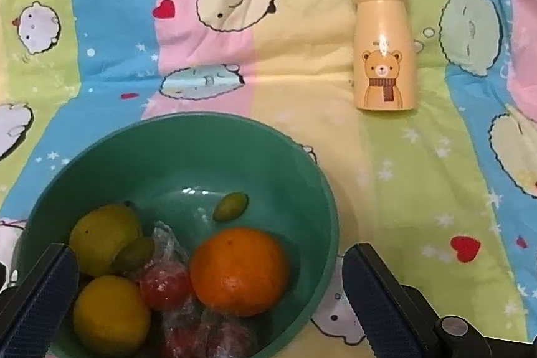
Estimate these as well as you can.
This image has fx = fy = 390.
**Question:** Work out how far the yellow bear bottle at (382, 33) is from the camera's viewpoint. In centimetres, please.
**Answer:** The camera is 34.7cm from the yellow bear bottle at (382, 33).

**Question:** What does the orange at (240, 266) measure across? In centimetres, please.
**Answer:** I'd say 6.4cm.

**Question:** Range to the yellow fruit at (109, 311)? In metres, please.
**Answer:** Roughly 0.222m.

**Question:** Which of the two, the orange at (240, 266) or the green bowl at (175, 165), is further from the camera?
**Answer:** That's the green bowl.

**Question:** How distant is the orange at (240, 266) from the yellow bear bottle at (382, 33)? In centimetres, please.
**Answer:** About 26.9cm, straight-line.

